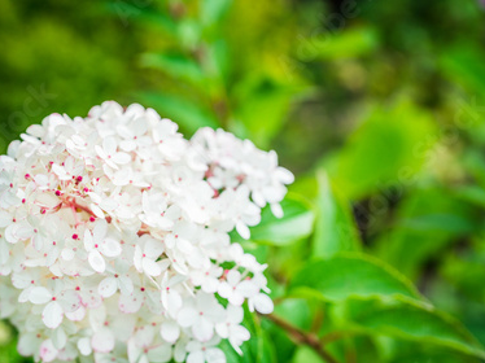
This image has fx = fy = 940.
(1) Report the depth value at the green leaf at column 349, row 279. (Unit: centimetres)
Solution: 54.6
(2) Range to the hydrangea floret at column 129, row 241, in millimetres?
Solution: 490
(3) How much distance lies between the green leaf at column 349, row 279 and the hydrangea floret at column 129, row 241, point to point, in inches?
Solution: 5.5
